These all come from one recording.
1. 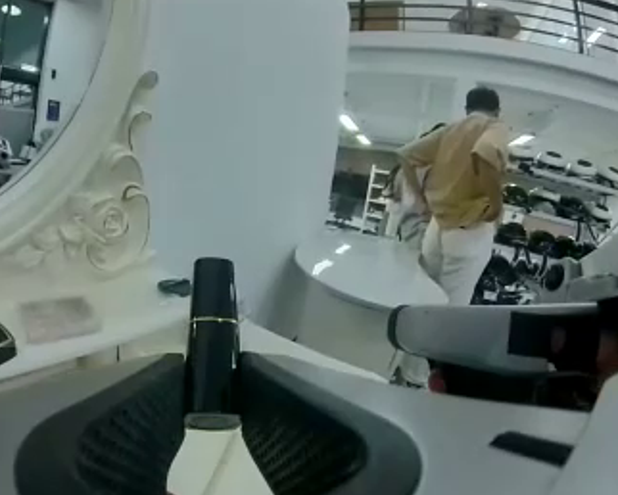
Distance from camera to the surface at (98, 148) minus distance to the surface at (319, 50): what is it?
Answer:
-816 mm
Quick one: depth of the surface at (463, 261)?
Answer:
1483 mm
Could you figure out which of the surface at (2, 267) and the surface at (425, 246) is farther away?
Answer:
the surface at (425, 246)
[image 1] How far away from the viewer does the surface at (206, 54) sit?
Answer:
470 mm
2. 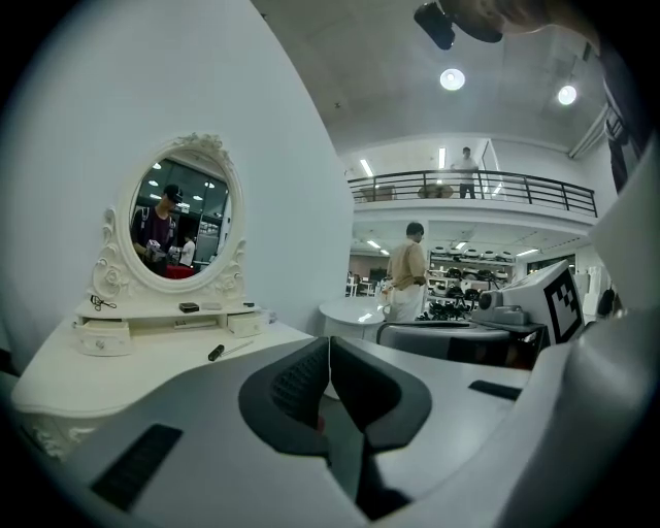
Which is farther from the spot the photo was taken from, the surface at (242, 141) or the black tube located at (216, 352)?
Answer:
the surface at (242, 141)
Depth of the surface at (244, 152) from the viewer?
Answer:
676 mm
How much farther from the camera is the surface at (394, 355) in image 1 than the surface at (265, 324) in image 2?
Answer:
386 mm
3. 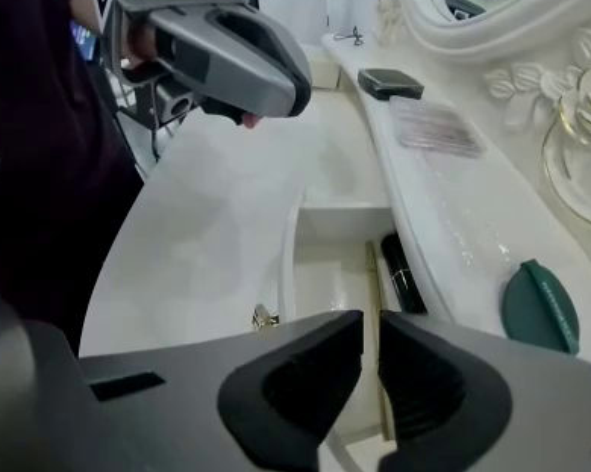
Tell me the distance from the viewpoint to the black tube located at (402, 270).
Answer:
180 mm
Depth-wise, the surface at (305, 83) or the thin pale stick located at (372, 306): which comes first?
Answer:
the surface at (305, 83)
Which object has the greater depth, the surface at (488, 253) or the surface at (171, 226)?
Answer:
the surface at (171, 226)
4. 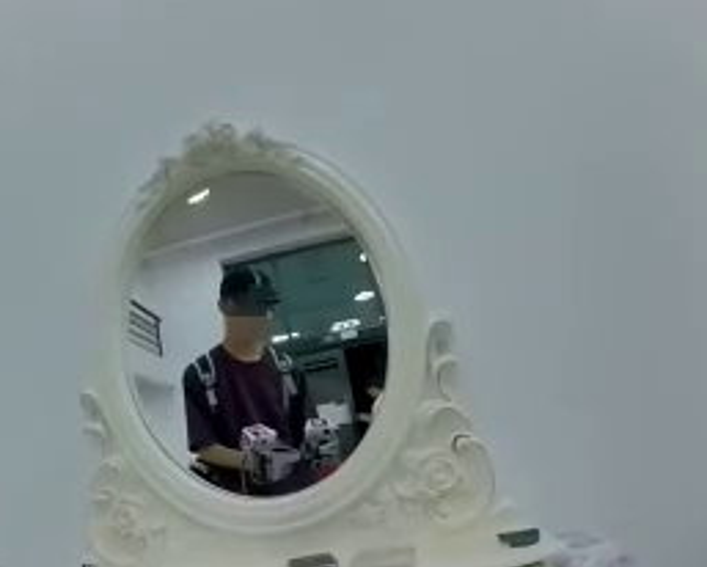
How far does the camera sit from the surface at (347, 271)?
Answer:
736 mm
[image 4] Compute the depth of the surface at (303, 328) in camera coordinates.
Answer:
707 mm
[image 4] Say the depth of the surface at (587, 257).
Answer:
768 mm
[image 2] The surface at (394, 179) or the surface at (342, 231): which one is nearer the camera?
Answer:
the surface at (342, 231)
